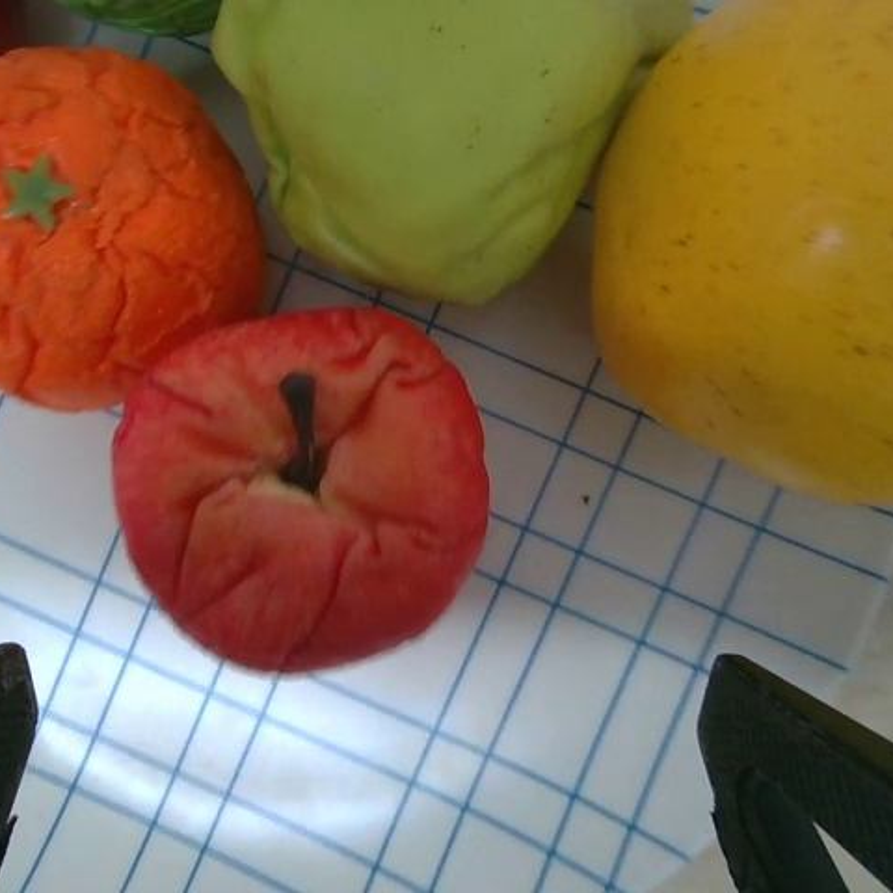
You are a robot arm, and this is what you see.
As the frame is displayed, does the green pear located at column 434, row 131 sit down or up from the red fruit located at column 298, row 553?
Up
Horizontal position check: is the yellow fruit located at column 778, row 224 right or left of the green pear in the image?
Right
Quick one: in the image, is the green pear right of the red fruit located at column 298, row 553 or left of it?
Right
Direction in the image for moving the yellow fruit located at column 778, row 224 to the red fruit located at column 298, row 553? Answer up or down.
Down
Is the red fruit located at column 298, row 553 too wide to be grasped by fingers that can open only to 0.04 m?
Yes
